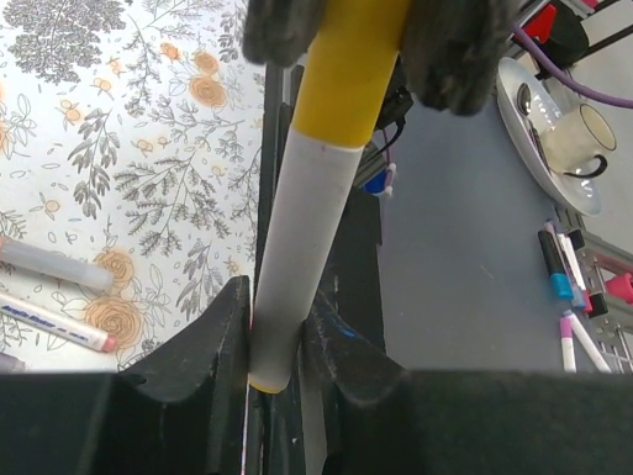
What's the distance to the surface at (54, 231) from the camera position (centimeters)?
33.1

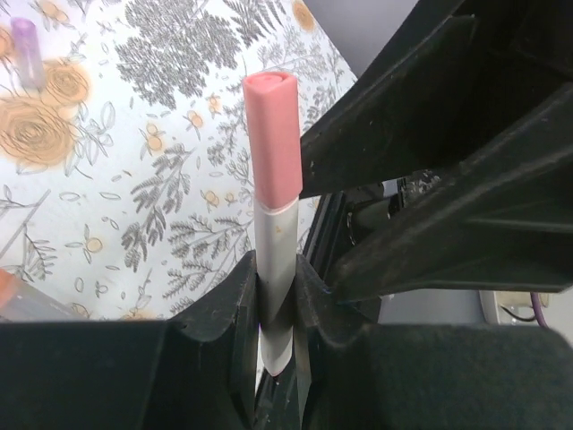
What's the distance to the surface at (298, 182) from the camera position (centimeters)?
8.8

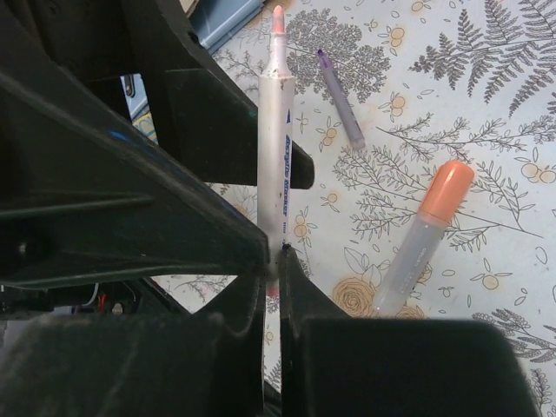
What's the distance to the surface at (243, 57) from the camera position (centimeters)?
37.6

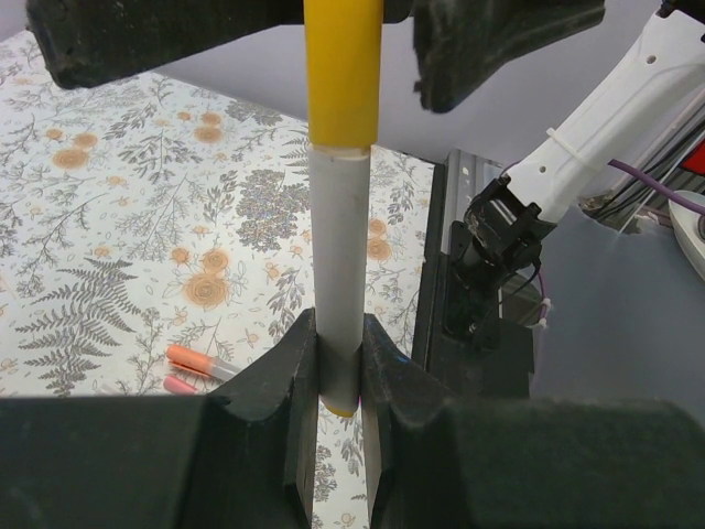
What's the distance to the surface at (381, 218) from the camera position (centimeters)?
60.4

